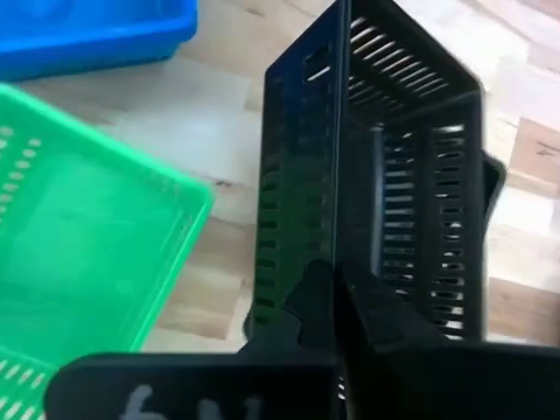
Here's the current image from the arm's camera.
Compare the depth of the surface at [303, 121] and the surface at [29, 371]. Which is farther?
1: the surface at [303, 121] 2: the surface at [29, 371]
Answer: 2
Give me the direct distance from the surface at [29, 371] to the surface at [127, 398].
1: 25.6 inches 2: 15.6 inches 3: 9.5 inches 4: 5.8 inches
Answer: 3
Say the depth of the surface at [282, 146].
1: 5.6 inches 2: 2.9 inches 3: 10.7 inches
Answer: 1
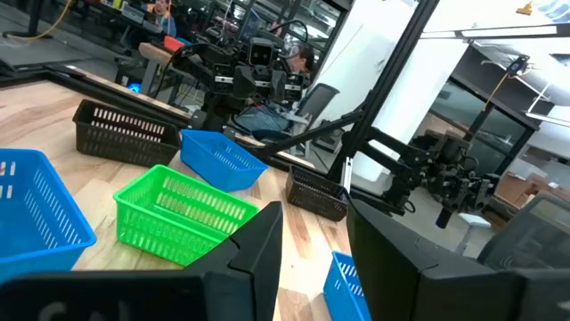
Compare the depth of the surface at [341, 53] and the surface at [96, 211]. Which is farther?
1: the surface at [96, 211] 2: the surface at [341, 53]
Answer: 2
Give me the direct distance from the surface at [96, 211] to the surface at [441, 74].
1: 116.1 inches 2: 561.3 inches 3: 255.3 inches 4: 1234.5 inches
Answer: 1
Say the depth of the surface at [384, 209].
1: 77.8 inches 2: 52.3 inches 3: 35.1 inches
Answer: 3
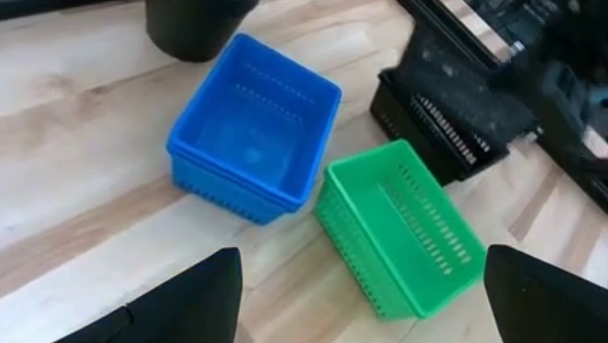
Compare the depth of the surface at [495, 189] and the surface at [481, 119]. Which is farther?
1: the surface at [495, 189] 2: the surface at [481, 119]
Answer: 1
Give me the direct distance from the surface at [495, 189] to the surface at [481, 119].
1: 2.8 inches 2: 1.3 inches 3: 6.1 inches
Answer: 3
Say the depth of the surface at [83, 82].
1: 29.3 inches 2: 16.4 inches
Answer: 2
